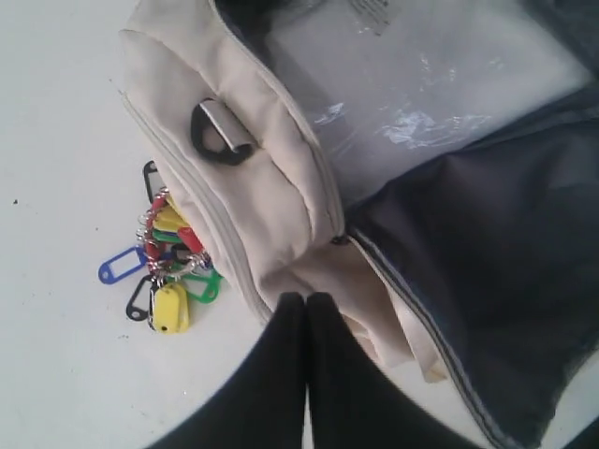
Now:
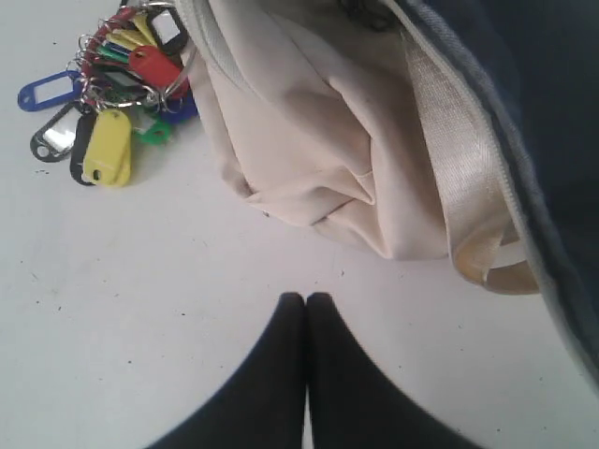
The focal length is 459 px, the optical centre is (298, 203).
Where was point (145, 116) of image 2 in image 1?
[193, 283]
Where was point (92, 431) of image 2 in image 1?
out of view
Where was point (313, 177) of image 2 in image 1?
hidden
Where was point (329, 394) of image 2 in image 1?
on the gripper
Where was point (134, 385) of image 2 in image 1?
out of view
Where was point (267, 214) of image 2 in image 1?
hidden
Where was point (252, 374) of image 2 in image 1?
on the gripper
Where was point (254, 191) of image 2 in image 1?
hidden
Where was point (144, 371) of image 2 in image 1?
out of view
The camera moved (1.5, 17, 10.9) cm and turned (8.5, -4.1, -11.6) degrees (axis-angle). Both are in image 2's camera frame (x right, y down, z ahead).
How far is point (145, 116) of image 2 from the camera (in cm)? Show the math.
Same point in image 1: (193, 283)
Lens distortion: small
Corrected for the turn = (193, 283) rotated by (-8.5, 4.1, 11.6) degrees = (203, 333)
Shift in y = 333 - 116 = 217 px
Pixels from centre = 333 - 203 = 130 px
Depth = (focal length · move down - pixels from centre · move ahead) / shift = (459 · 17 - 130 · 10.9) / 217 = (7803 - 1417) / 217 = 6386 / 217 = 29.4 cm
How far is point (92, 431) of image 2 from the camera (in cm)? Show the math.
Same point in image 1: out of view, so can't triangulate
Depth ≈ 23.6 cm
